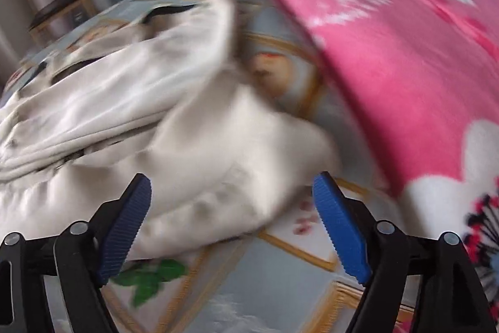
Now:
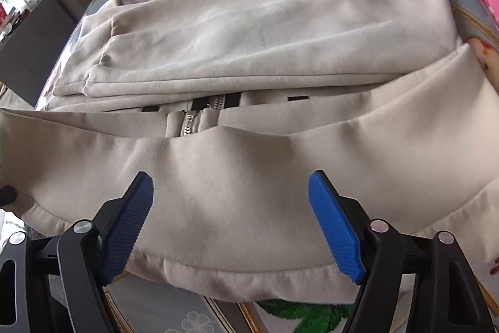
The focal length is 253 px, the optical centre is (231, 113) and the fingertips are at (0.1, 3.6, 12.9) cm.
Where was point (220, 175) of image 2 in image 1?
[71, 195]
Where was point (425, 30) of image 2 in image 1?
[202, 68]
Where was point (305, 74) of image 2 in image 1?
[116, 125]
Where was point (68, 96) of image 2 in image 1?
out of view
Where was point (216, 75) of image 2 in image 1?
[69, 139]
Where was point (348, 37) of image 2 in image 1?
[145, 92]
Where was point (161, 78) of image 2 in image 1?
[41, 148]
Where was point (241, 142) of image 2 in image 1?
[80, 172]
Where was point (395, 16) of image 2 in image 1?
[186, 64]
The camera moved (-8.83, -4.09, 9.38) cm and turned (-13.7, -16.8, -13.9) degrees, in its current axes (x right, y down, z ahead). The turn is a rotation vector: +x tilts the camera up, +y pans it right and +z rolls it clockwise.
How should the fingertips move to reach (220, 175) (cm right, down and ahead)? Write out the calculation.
Match in image 1: (71, 195)
Lens distortion: too large to triangulate
Depth by eye ≈ 14.3 cm
Right of the camera = (x - centre x) × depth / focal length = (220 - 231) × 14.3 / 253 = -0.6 cm
Down from the camera = (y - centre y) × depth / focal length = (175 - 113) × 14.3 / 253 = 3.5 cm
From the fingertips = (right, down, depth) - fingertips = (-0.6, 3.5, 14.3) - (0.1, 3.6, 12.9) = (-0.7, -0.1, 1.4) cm
Would the fingertips close on that exact spot? maybe
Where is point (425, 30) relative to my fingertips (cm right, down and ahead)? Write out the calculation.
Match in image 1: (202, 68)
Lens distortion: too large to triangulate
Depth by eye ≈ 14.4 cm
Right of the camera ≈ 15.0 cm
Down from the camera ≈ -6.4 cm
From the fingertips = (right, down, depth) - fingertips = (15.0, -6.4, 14.4) - (0.1, 3.6, 12.9) = (14.9, -10.0, 1.5) cm
Would the fingertips close on that exact spot? no
